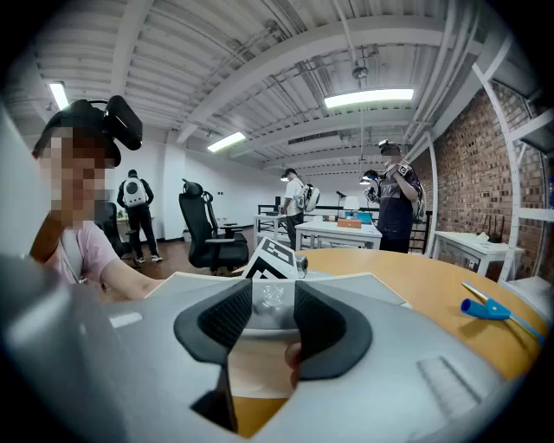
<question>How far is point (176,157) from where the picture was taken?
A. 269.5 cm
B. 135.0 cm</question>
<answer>A. 269.5 cm</answer>
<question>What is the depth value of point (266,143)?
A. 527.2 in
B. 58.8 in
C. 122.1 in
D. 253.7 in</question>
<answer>C. 122.1 in</answer>
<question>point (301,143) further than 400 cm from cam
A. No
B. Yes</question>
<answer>A. No</answer>
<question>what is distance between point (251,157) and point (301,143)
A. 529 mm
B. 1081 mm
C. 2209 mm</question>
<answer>C. 2209 mm</answer>
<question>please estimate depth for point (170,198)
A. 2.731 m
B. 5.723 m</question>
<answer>A. 2.731 m</answer>
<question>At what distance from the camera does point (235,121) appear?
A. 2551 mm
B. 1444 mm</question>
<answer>A. 2551 mm</answer>
